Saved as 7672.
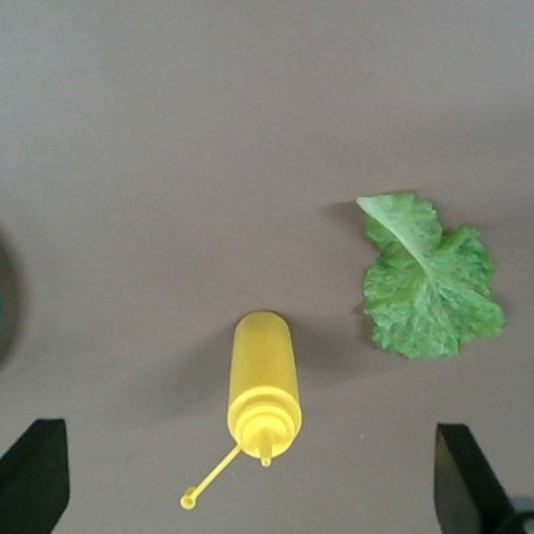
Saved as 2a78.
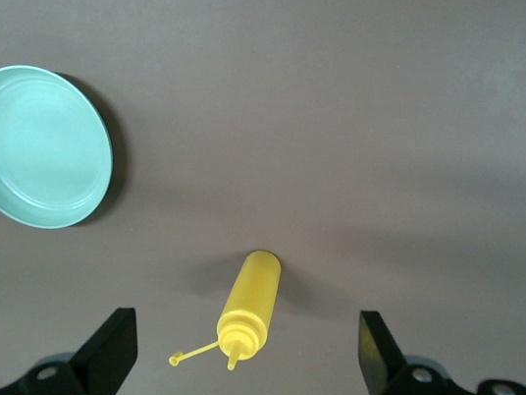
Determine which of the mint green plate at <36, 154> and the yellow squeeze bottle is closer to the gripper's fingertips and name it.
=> yellow squeeze bottle
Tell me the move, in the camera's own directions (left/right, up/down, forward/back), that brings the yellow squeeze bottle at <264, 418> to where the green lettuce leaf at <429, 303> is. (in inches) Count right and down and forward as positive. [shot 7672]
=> [5.1, -2.0, 5.2]
